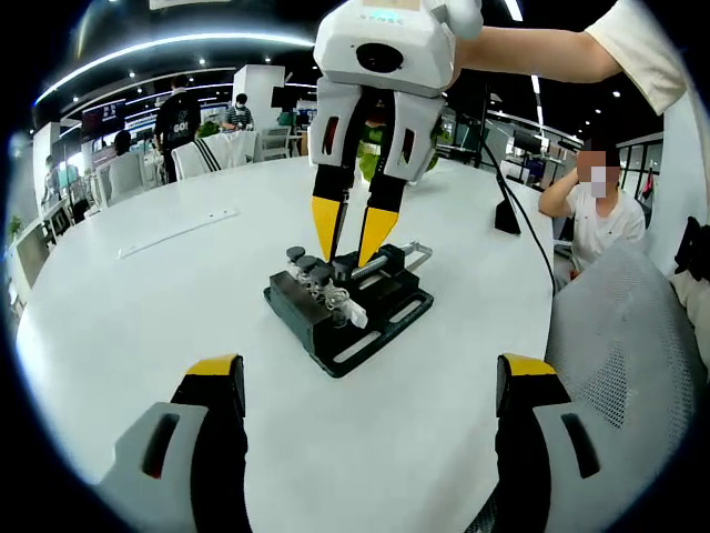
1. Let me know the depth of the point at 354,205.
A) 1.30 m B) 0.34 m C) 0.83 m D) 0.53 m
D
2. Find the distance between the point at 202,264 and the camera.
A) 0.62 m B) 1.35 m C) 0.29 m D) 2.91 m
C
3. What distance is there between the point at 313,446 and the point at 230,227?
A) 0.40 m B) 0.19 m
A
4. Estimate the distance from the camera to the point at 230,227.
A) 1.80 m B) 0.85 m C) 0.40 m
C
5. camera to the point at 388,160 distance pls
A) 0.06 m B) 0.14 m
B
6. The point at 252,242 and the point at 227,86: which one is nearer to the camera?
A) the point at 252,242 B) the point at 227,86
A
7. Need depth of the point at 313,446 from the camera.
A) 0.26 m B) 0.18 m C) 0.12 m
C
